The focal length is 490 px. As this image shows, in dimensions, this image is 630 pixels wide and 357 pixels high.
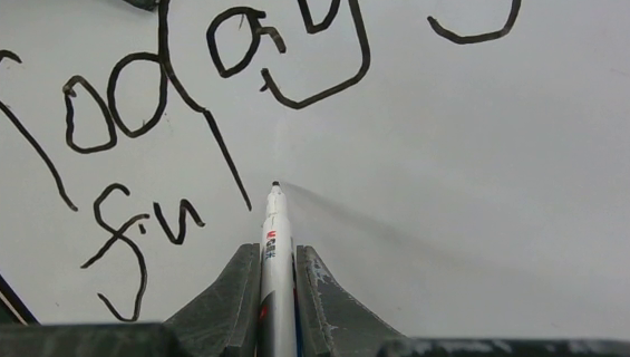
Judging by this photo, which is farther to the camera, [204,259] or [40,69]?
[204,259]

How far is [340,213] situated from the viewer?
0.20 metres

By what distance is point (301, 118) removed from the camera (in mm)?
180

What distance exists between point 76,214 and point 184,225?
1.79 inches

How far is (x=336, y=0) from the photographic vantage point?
162mm

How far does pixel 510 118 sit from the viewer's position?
0.599 feet

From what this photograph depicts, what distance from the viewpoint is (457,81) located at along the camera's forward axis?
17.6 cm

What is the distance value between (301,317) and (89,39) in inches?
4.97

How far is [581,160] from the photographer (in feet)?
0.62

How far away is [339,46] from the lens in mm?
169

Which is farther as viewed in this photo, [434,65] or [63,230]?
[63,230]

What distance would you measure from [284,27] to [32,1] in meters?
0.09

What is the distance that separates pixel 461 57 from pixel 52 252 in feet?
0.61

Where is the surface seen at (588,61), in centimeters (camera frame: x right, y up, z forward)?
(9.5, 4.1, 17.4)

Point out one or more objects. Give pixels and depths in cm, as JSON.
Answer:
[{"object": "board", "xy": [530, 180], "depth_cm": 19.4}, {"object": "marker", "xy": [273, 235], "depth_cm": 14.3}]

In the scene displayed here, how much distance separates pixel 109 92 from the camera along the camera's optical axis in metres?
0.17

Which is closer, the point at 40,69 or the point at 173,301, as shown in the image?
the point at 40,69

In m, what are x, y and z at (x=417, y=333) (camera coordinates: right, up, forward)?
(0.048, -0.073, 0.231)
